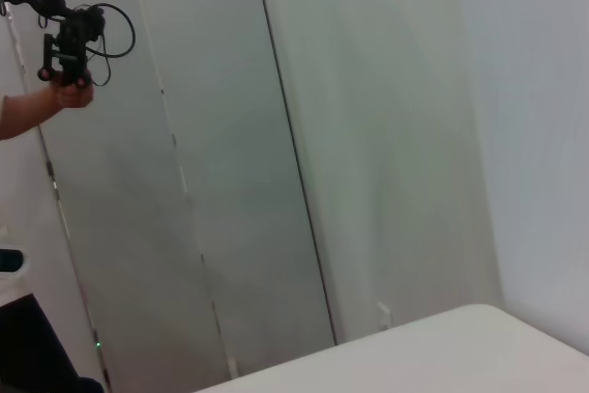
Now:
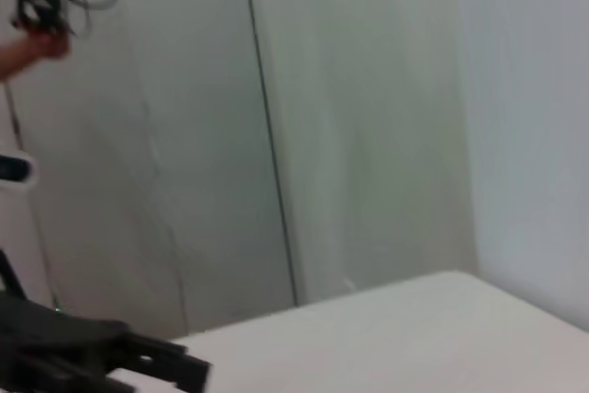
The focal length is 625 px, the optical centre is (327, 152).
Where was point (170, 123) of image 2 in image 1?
[197, 157]
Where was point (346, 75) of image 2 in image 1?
[363, 104]
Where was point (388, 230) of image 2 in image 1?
[415, 259]
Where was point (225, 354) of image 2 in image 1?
out of view
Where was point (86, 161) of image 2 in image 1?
[118, 198]
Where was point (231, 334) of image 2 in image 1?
[255, 382]
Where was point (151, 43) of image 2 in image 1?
[175, 79]
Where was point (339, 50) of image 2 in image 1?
[355, 80]
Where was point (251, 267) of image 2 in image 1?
[284, 294]
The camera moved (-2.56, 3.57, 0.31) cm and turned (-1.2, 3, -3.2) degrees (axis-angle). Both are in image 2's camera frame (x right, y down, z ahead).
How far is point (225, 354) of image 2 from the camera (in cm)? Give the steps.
In image 1: out of view, so can't triangulate
Estimated depth ≈ 69.3 cm
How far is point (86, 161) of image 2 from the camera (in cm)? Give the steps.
In image 1: (118, 198)
Lens distortion: small
Without the rotation = (118, 198) rotated by (1.2, -3, 3.2) degrees = (79, 173)
Disparity in y = 173 − 161 = 12 px
Pixels from centre = 173 − 152 = 21 px
Depth = (focal length × move down − pixels from centre × move ahead) ÷ disparity = (625 × 3.57 − 21 × 0.31) ÷ 12 = (2231.25 − 6.51) ÷ 12 = 2224.74 ÷ 12 = 185.4 cm
